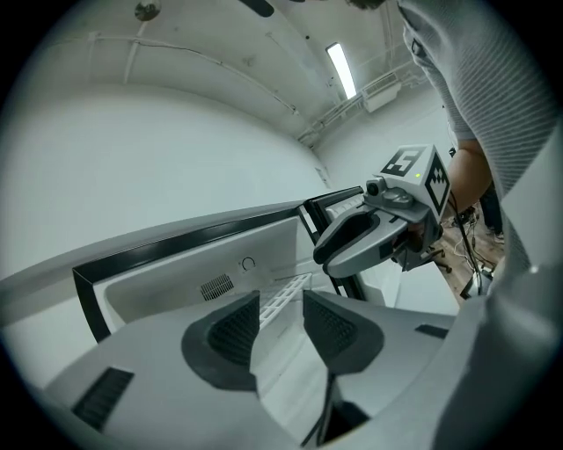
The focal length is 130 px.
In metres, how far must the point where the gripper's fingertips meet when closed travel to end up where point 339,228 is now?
0.11

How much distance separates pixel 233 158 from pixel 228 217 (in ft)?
1.96

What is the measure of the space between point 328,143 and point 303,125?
3.511ft

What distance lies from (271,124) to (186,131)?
184.4 cm

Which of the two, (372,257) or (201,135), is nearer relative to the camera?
(372,257)

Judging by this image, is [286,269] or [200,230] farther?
[286,269]

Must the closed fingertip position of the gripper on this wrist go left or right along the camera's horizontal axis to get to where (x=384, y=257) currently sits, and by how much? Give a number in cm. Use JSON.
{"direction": "right", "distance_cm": 9.8}

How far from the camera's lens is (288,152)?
2093mm

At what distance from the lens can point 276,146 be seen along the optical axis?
6.169ft

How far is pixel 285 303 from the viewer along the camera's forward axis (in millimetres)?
254

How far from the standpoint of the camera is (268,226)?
0.25m

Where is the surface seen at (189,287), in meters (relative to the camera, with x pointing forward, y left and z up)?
(0.273, 0.231, -0.156)

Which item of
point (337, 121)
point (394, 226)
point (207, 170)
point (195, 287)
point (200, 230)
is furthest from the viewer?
point (337, 121)

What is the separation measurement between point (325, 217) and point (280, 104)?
2.55 metres

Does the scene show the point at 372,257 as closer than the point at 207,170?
Yes

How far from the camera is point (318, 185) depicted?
2.42 m

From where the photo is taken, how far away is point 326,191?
2.69 metres

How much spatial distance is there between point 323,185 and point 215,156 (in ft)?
7.35

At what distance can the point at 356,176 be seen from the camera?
9.941 feet

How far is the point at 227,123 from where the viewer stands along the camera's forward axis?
1.26m

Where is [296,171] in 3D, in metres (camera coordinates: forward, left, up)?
(1.954, -0.208, 0.823)

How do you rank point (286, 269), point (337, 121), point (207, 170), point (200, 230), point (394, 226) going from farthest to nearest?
point (337, 121), point (207, 170), point (286, 269), point (200, 230), point (394, 226)

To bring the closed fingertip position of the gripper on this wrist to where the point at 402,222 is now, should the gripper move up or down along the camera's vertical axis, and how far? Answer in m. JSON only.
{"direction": "up", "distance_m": 0.056}

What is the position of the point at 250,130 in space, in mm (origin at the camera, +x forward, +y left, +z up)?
(1543, 434, 1279)

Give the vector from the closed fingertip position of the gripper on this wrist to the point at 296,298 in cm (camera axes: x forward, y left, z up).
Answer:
(28.9, -3.9, -18.6)

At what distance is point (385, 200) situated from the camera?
0.14 meters

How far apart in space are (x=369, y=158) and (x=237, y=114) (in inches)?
120.83
